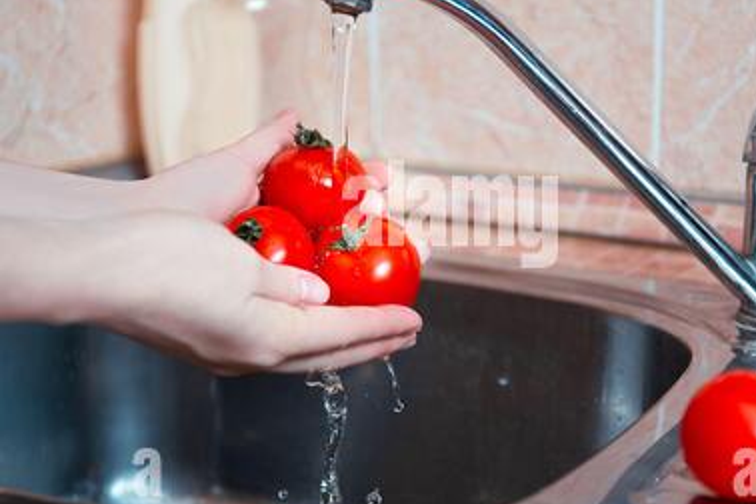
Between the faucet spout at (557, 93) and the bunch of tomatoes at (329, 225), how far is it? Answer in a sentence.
It comes to 16.4 centimetres.
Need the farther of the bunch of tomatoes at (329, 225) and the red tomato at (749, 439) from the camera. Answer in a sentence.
The bunch of tomatoes is more distant.
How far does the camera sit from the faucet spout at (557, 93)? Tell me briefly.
Roughly 98.0 centimetres from the viewpoint.
